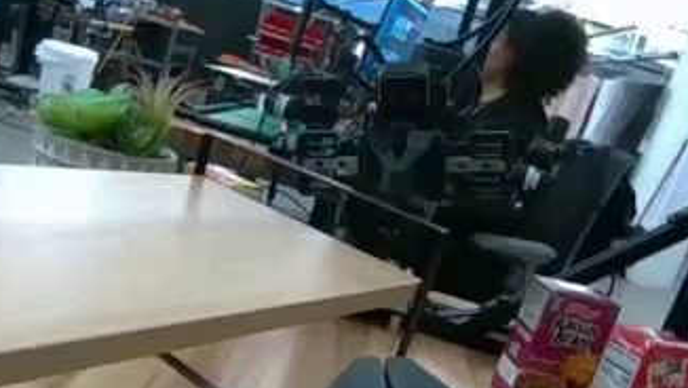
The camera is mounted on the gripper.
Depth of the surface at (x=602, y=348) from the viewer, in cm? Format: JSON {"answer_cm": 62.0}
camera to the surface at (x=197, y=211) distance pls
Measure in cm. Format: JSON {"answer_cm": 40.5}
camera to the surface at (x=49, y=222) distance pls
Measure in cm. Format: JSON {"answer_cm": 30.9}
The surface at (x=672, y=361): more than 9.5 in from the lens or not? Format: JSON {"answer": true}
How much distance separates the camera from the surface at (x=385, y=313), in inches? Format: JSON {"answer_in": 29.9}
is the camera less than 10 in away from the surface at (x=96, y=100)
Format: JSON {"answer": false}
